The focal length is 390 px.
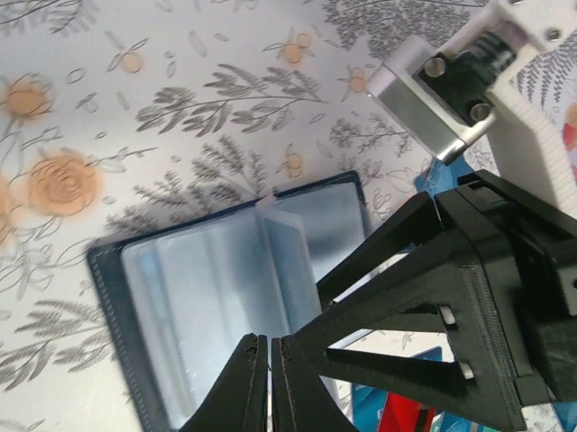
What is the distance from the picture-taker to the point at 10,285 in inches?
6.26

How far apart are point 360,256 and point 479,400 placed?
0.228 ft

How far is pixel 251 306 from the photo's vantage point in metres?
0.214

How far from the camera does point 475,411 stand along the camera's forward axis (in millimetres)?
135

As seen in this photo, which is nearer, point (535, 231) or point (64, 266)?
point (535, 231)

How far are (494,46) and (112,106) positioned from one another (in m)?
0.153

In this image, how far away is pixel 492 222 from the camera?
133 mm

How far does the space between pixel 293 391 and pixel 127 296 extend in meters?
0.142

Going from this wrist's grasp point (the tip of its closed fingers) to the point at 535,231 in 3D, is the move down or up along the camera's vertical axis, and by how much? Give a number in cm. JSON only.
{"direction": "up", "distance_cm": 2.9}

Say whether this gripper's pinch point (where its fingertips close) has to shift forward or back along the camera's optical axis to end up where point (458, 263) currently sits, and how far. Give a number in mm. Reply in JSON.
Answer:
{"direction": "forward", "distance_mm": 25}

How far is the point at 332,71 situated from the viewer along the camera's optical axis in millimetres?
233

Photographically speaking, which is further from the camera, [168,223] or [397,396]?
[397,396]

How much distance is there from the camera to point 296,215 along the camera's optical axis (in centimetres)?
19.9

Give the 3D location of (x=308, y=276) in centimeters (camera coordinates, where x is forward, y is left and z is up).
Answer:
(19.2, -0.9, -3.0)

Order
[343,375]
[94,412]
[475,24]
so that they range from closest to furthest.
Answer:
[475,24], [343,375], [94,412]

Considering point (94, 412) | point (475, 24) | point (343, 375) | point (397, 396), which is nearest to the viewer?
point (475, 24)

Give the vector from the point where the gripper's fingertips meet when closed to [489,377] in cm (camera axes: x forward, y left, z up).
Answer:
(3.3, -6.9, -1.8)

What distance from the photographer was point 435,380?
0.143m

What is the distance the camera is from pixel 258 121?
0.212 metres

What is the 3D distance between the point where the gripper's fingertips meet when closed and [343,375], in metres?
0.071

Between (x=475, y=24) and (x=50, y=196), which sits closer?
(x=475, y=24)

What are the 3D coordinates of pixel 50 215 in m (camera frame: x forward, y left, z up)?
(0.165, 0.105, 0.000)

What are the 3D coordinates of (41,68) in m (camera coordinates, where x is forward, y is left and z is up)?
(0.160, 0.106, 0.063)

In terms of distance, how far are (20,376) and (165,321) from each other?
6.6 centimetres

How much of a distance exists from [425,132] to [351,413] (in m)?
0.202

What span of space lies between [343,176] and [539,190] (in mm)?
120

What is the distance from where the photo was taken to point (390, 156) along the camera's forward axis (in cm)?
26.0
